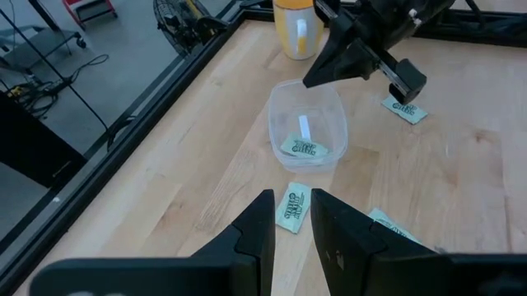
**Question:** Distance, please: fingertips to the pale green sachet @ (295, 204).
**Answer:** 22.1 centimeters

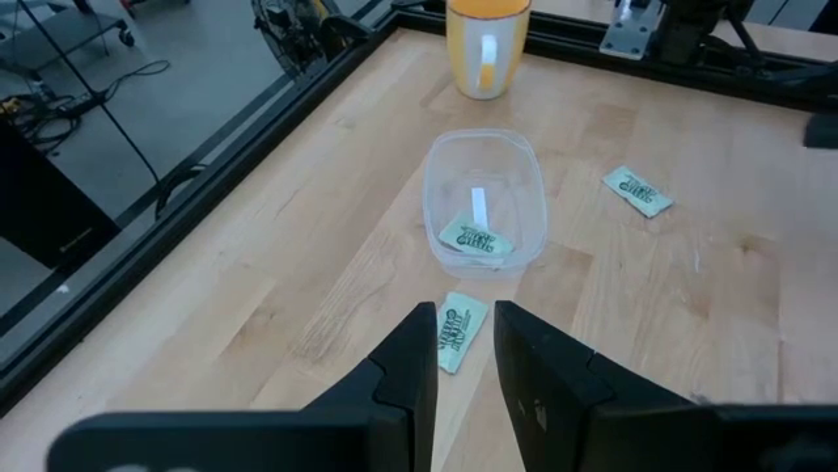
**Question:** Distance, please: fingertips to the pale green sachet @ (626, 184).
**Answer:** 35.5 centimeters

